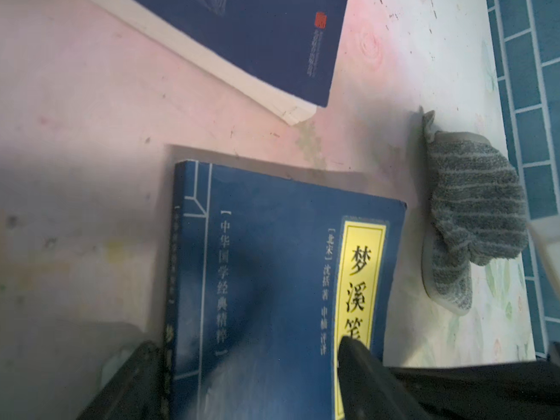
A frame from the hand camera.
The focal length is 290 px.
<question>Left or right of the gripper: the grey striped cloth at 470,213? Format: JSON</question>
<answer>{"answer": "right"}</answer>
